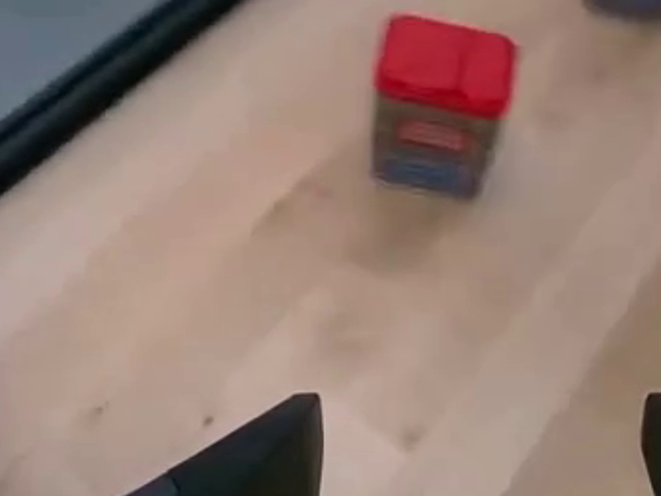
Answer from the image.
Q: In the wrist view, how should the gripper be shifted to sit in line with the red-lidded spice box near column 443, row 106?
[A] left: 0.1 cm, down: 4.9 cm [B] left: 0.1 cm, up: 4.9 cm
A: B
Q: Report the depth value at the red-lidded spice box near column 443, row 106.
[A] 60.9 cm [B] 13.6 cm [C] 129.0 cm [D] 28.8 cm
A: D
